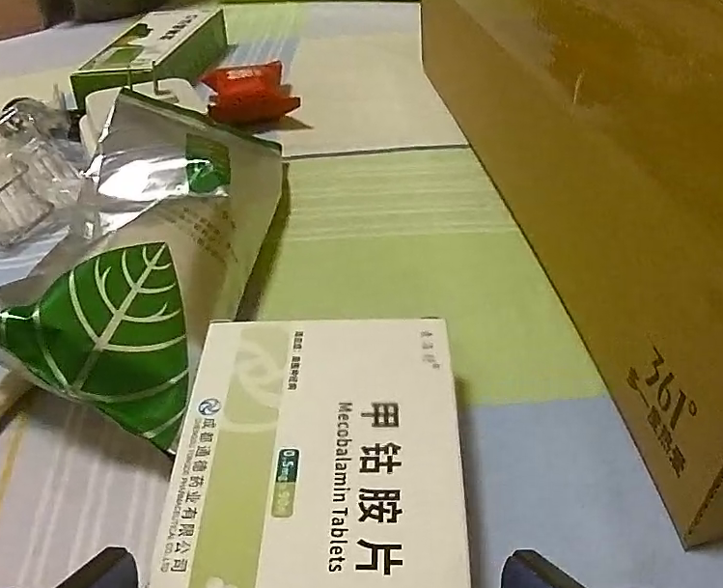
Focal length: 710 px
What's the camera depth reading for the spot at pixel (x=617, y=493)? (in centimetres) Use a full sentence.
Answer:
In this image, the depth of the spot at pixel (x=617, y=493) is roughly 18.8 cm.
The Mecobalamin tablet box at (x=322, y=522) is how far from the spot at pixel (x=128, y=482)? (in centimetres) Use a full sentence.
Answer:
The direct distance between the spot at pixel (x=128, y=482) and the Mecobalamin tablet box at (x=322, y=522) works out to 7.2 cm.
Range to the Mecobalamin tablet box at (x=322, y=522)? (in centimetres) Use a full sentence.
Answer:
Looking through the camera, the Mecobalamin tablet box at (x=322, y=522) is about 15.3 cm away.
